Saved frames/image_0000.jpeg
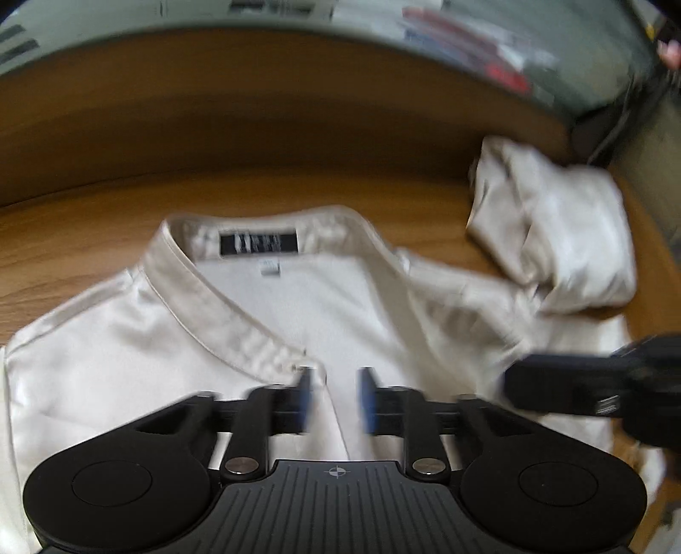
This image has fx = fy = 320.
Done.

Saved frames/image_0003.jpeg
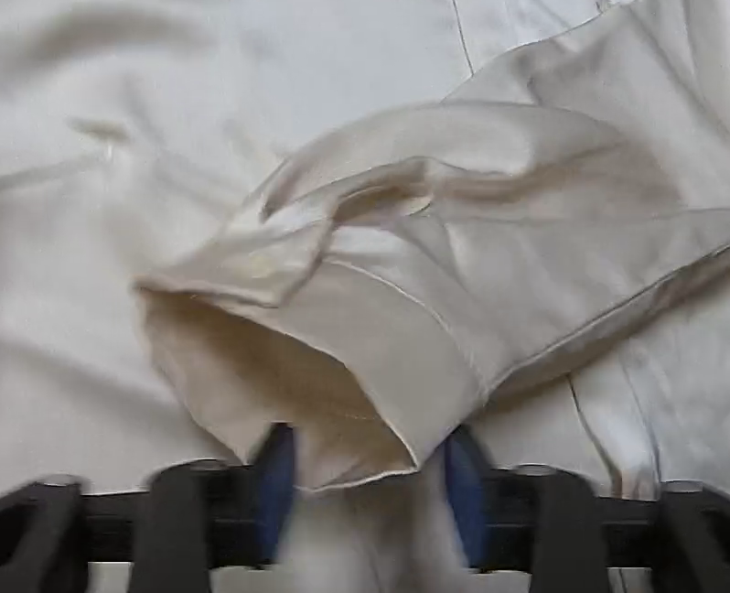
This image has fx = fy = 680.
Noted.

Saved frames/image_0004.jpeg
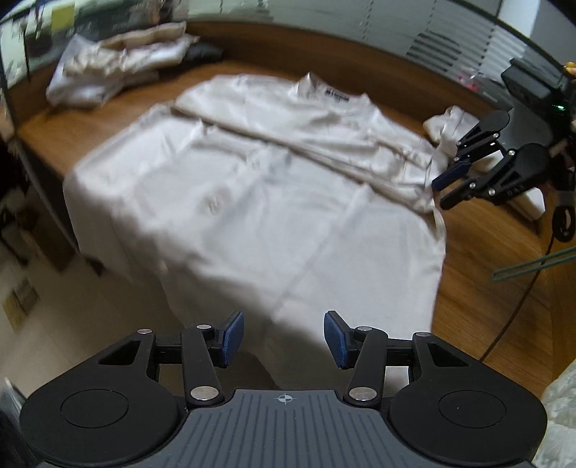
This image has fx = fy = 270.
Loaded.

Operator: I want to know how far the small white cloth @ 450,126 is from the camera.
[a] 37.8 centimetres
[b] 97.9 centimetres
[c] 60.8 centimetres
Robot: [a]
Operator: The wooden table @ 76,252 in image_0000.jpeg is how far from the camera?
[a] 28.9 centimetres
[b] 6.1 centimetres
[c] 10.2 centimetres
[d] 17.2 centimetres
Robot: [d]
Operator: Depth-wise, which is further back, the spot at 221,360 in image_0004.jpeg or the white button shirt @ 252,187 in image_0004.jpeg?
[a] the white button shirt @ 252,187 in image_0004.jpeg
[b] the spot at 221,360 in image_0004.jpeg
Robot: [a]
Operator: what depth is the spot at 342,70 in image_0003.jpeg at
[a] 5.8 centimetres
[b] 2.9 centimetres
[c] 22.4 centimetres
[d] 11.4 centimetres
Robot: [c]
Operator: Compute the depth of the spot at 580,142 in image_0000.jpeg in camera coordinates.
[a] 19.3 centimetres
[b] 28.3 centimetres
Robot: [b]
